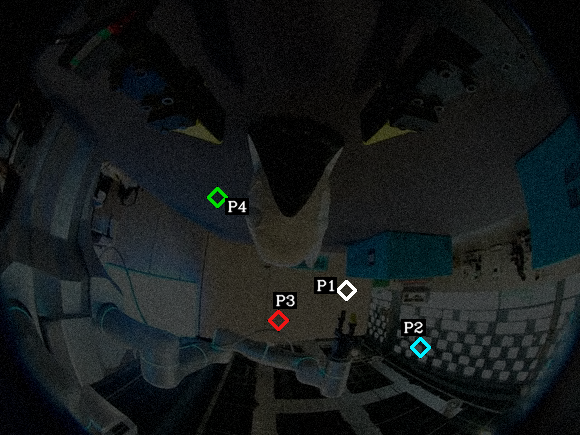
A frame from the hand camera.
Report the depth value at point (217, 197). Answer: 38 centimeters
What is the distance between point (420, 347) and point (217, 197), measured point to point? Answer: 763 centimeters
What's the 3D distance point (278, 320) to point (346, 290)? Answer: 106 centimeters
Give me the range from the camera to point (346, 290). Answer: 254 centimeters
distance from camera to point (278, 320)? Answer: 216 centimeters
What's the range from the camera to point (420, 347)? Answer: 423 centimeters
